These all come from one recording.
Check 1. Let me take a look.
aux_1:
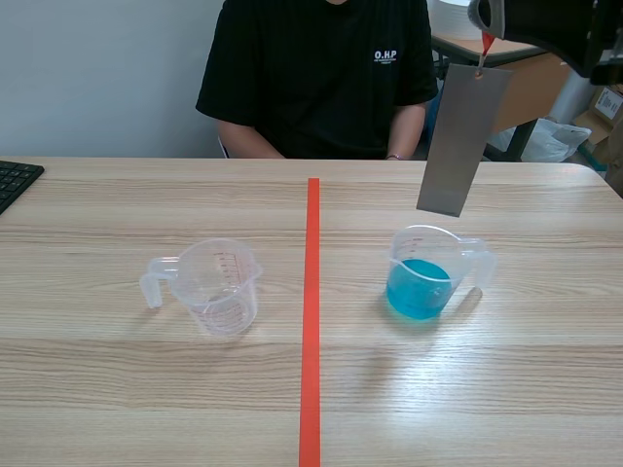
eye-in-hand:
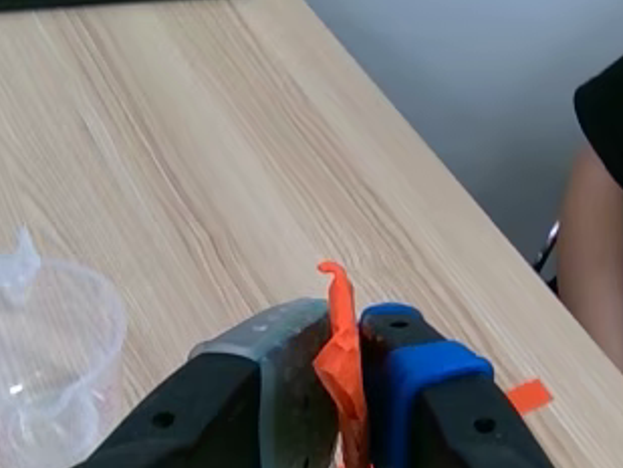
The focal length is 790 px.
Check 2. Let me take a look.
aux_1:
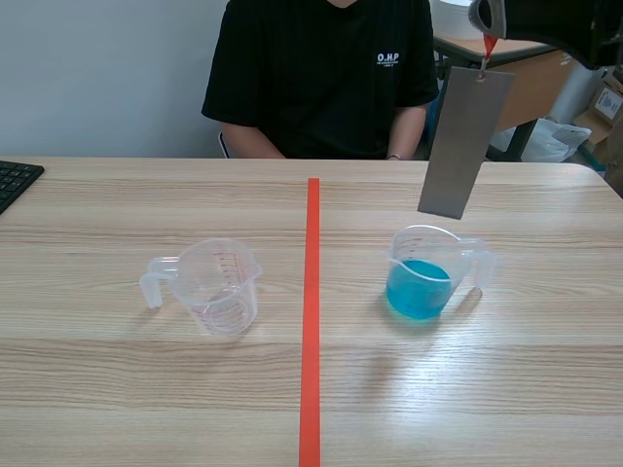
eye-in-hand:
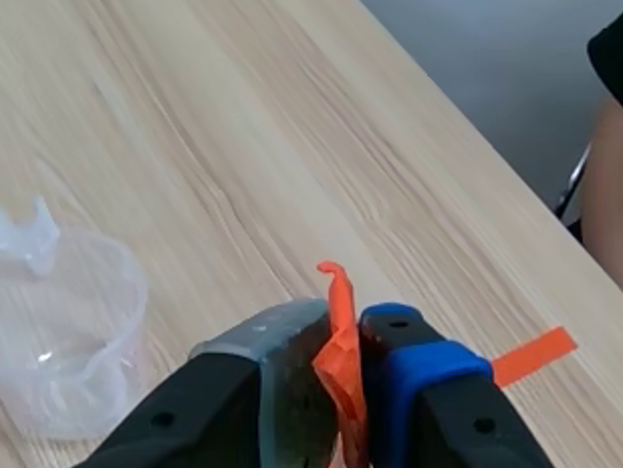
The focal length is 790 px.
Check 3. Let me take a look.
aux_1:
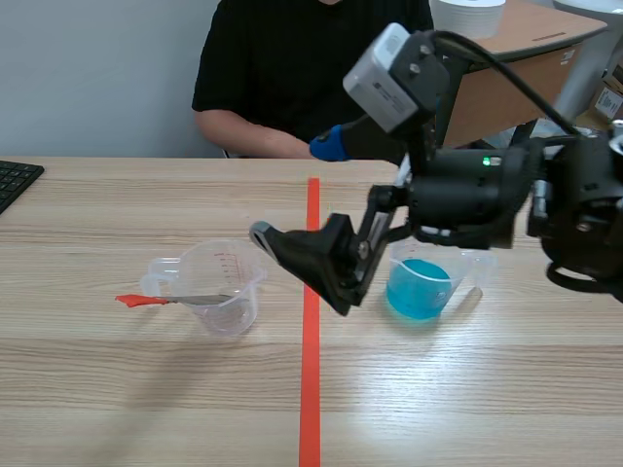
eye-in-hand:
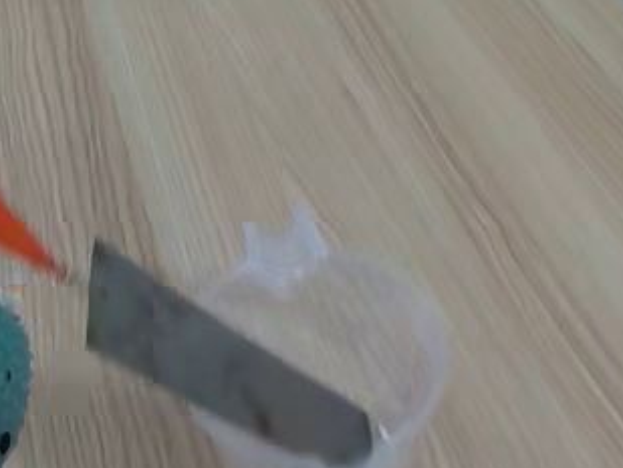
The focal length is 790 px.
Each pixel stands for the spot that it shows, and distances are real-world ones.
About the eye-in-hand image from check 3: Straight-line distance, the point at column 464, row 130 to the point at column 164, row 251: 20.0 centimetres.
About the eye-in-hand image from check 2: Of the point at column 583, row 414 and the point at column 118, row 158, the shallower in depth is the point at column 583, row 414.
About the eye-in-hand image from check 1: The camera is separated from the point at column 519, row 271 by 60.1 centimetres.
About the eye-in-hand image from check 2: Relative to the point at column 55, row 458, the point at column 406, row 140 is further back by 19.3 centimetres.
